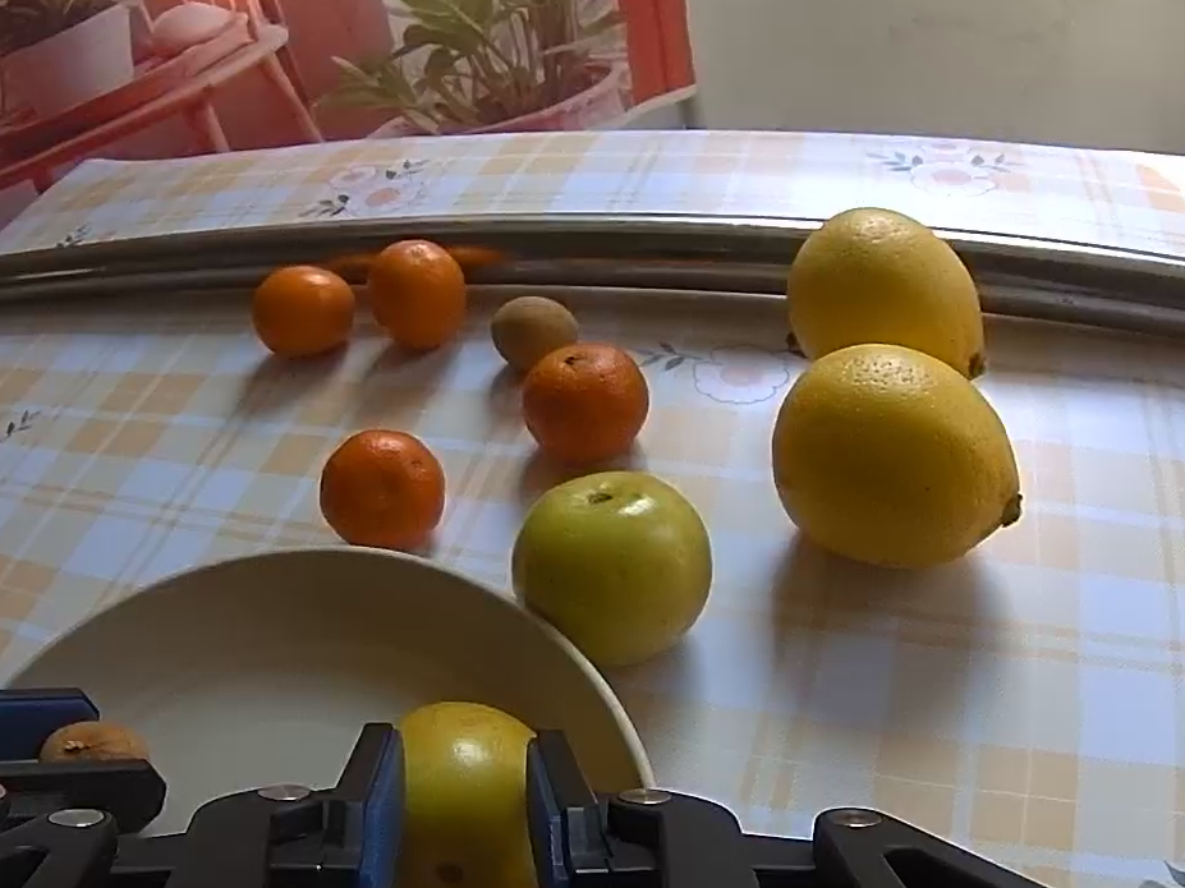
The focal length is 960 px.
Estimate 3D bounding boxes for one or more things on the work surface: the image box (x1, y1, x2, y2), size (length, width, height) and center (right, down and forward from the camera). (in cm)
1. yellow lemon: [772, 344, 1021, 569]; [6.0, 3.8, 5.2]; [7.5, 1.0, 23.0] cm

